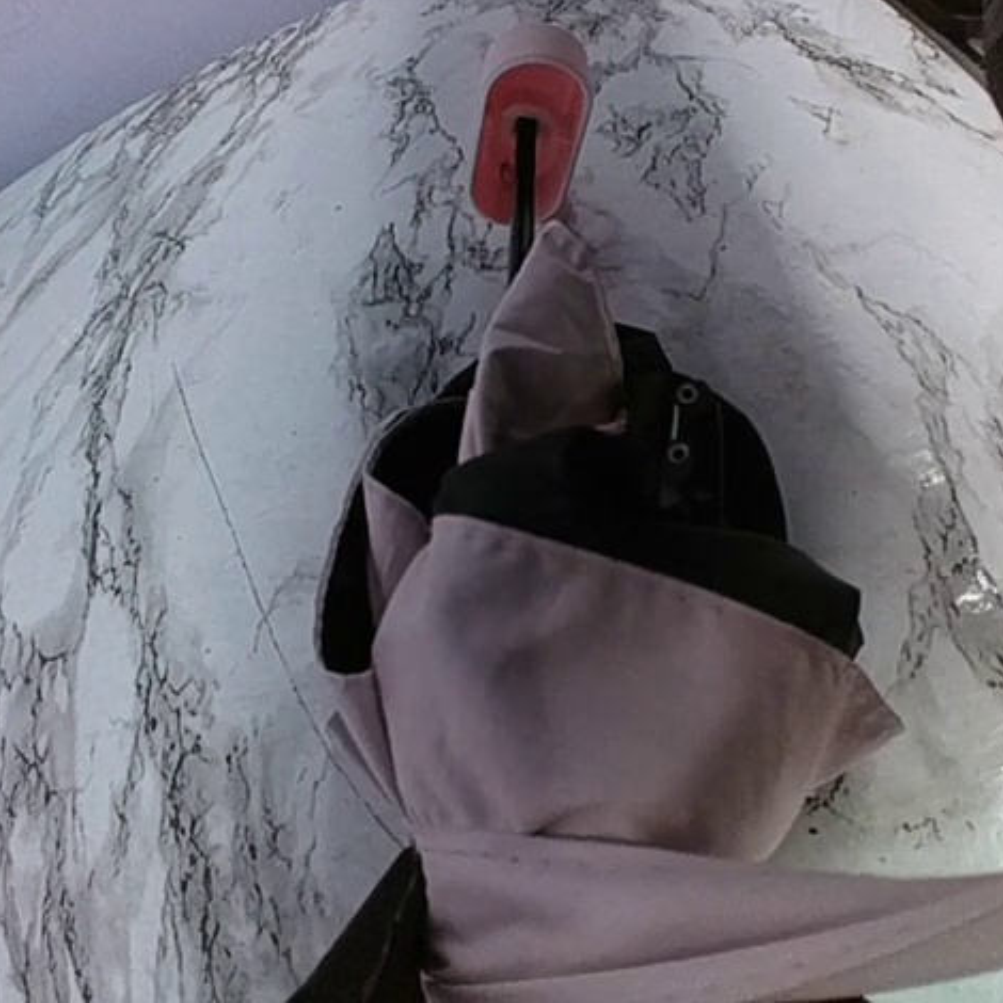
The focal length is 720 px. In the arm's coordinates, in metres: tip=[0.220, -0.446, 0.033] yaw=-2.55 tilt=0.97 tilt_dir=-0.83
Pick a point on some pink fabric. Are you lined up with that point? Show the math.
Pink fabric: at (592, 735)
Going straight down, the gripper lands at: (573, 880)
Gap right in the image ~ 0.010 m
Gap up in the image ~ 0.014 m
Image right, in the arm's axes = (cos(yaw), sin(yaw)) = (cos(-2.55), sin(-2.55)) = (-0.830, -0.558)
Image up, in the arm's axes = (-sin(yaw), cos(yaw)) = (0.558, -0.830)
Move = gap right * image right + gap up * image up = 0.010 * (-0.830, -0.558) + 0.014 * (0.558, -0.830) = (0.000, -0.017) m
Goal = tip + move = (0.220, -0.446) + (0.000, -0.017) = (0.220, -0.463) m
Length of the move = sqrt(0.000**2 + (-0.017)**2) = 0.017 m
Lined up (within 0.02 m)? 0.017 < 0.02, so yes
